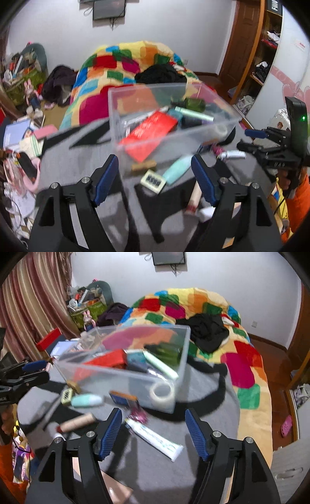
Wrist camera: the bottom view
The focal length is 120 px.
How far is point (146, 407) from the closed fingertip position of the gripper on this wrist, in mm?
59

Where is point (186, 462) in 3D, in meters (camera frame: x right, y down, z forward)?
(0.044, 0.104, 0.122)

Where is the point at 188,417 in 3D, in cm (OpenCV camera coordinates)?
(3.3, 3.4, 10.5)

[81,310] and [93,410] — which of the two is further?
[81,310]

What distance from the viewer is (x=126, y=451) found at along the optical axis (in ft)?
0.46

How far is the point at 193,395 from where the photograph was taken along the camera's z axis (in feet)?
0.63

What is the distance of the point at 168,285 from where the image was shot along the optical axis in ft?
3.95

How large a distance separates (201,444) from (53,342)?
130.4 centimetres

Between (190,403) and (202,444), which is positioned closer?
(202,444)

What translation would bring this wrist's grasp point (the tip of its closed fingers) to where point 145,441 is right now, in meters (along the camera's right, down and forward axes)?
(-0.010, 0.046, 0.020)

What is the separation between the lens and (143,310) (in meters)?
0.69

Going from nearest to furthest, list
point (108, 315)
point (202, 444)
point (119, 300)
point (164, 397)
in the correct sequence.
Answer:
point (202, 444) → point (164, 397) → point (108, 315) → point (119, 300)

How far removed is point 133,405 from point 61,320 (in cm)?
197.5

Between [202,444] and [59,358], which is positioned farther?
[59,358]

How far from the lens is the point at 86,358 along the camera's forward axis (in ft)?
0.93

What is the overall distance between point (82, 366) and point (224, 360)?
18.08 inches

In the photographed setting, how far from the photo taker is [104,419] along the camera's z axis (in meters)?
0.17

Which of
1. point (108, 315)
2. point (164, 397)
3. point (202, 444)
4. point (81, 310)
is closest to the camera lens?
point (202, 444)

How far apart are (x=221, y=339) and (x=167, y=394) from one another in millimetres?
494

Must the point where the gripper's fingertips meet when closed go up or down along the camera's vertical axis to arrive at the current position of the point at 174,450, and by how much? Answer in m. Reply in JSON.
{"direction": "down", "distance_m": 0.050}

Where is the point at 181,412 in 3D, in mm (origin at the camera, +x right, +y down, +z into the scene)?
(43, 48, 175)

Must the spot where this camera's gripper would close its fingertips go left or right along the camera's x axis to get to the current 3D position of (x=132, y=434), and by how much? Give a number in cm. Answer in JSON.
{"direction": "left", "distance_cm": 2.9}

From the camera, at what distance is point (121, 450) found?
0.461 ft

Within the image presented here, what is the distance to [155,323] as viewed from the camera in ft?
2.07

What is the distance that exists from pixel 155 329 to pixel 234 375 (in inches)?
12.74

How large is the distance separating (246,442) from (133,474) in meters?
0.13

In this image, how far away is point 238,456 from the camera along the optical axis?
0.184 ft
